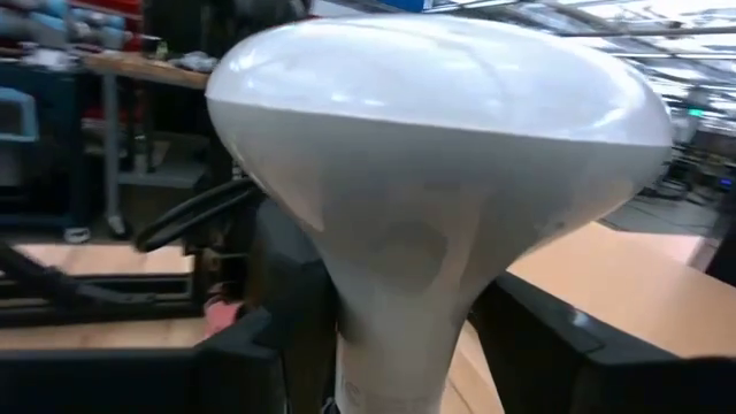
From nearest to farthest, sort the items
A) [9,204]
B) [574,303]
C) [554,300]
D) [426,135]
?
[426,135]
[554,300]
[574,303]
[9,204]

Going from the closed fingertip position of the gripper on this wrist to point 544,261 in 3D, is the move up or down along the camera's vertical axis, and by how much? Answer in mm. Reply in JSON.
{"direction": "down", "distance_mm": 99}

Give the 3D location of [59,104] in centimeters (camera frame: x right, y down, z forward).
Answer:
(-149.9, -49.9, 176.8)

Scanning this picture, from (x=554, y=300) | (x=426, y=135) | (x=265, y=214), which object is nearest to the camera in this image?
(x=426, y=135)

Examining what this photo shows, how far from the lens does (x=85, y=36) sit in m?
2.186

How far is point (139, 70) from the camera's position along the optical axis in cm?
193.6

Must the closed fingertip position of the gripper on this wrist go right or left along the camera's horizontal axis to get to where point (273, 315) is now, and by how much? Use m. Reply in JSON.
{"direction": "left", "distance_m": 0.029}

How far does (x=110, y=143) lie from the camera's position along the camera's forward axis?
1.980 metres

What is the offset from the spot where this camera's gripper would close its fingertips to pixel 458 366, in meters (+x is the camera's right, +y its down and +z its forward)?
(0.099, 0.179, 0.353)

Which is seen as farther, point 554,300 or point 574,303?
point 574,303

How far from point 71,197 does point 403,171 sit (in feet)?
7.909

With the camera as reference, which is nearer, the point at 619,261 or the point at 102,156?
the point at 619,261

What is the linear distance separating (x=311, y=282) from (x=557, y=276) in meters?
0.775

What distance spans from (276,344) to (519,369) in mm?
51

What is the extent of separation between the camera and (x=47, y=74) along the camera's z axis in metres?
1.698

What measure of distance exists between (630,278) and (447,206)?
37.57 inches

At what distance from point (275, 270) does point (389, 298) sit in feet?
0.406

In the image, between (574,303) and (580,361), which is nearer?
(580,361)

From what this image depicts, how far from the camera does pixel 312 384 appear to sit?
7.5 cm

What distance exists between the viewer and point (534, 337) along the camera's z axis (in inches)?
2.80

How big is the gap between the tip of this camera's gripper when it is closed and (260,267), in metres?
0.118

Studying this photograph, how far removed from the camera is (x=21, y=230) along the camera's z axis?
6.006 ft

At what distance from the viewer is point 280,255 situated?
0.187 metres

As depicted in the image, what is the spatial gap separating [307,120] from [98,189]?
8.289 feet

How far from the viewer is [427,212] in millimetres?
64

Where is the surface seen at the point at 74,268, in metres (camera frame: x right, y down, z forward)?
(-0.392, 0.080, 0.485)

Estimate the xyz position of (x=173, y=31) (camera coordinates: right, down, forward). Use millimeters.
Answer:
(-1640, -1463, 3054)
